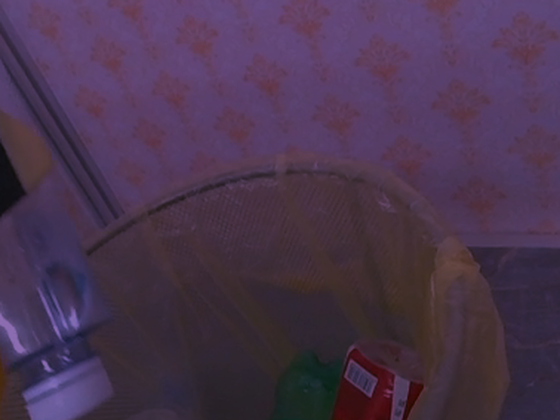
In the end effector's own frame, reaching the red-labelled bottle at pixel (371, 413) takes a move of 1.7 inches to the right, 8.0 inches down and 6.4 inches forward.
